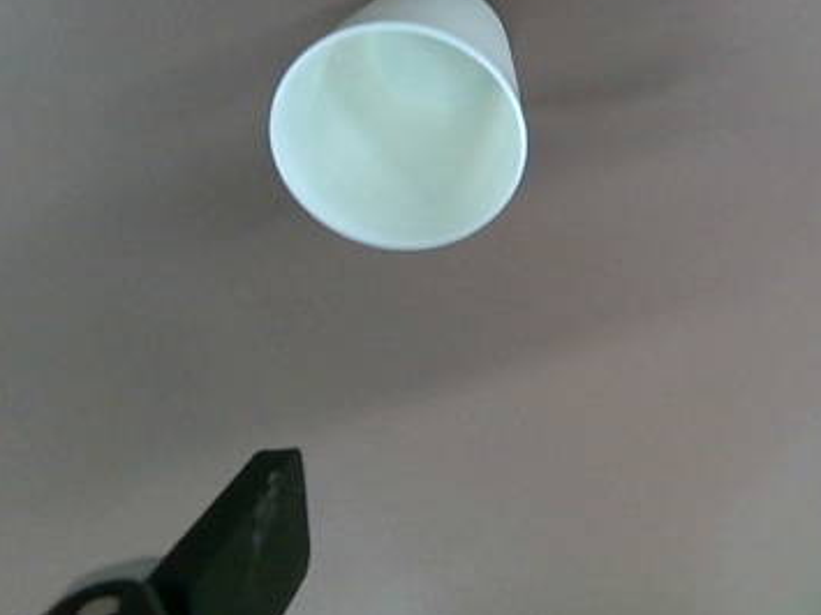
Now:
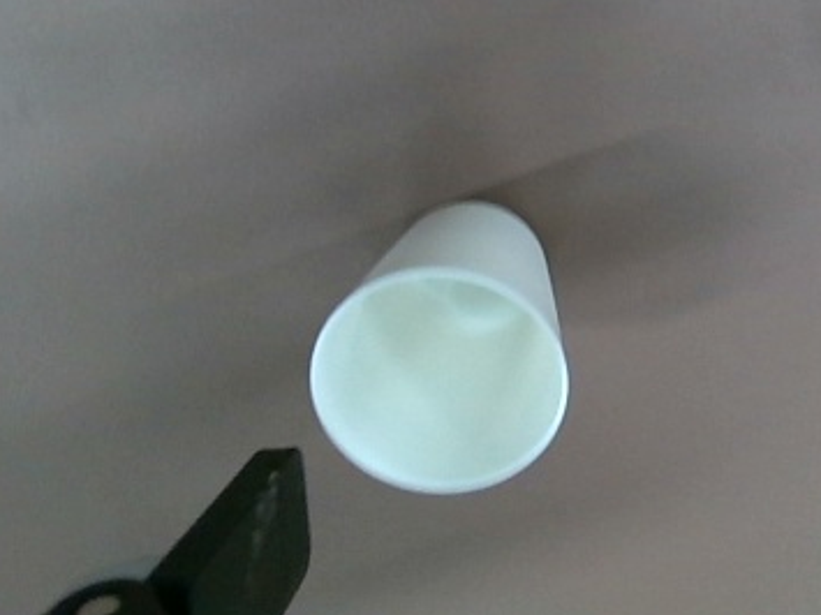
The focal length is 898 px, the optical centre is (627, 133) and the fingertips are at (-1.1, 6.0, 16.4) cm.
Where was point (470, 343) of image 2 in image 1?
[433, 118]
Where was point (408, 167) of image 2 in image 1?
out of view
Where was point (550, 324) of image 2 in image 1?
[509, 84]
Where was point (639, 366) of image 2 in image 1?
[601, 148]
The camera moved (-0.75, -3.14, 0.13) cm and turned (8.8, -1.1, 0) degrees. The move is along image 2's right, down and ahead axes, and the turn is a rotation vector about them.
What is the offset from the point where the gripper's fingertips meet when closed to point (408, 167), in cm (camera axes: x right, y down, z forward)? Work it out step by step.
Match in image 1: out of view, so can't triangulate
Estimated depth ≈ 33.2 cm
Right of the camera = (x − centre x) × depth / focal length = (408 − 627) × 33.2 / 898 = -8.1 cm
Down from the camera = (y − centre y) × depth / focal length = (167 − 133) × 33.2 / 898 = 1.3 cm
From the fingertips = (right, down, depth) − fingertips = (-8.1, 1.3, 33.2) − (-1.1, 6.0, 16.4) = (-7.0, -4.7, 16.8) cm
If I closed now, would that point be between the fingertips? no
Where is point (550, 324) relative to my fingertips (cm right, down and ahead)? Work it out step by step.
Match in image 1: (509, 84)
Lens distortion: small
With the camera's turn undone = (509, 84) rotated by (-8.8, 1.1, 0) degrees = (526, 222)
Disparity in y = 222 − 324 = -102 px
Pixels from centre = 222 − 133 = 89 px
Depth = (focal length × move down − pixels from centre × move ahead) / disparity = (898 × (-3.14) − 89 × 0.13) / (-102) = (-2819.72 − 11.57) / (-102) = -2831.29 / (-102) = 27.8 cm
Right of the camera = (x − centre x) × depth / focal length = (550 − 627) × 27.8 / 898 = -2.4 cm
Down from the camera = (y − centre y) × depth / focal length = (324 − 133) × 27.8 / 898 = 5.9 cm
From the fingertips = (right, down, depth) − fingertips = (-2.4, 5.9, 27.8) − (-1.1, 6.0, 16.4) = (-1.3, -0.1, 11.4) cm
If I closed now, would that point be between the fingertips? no
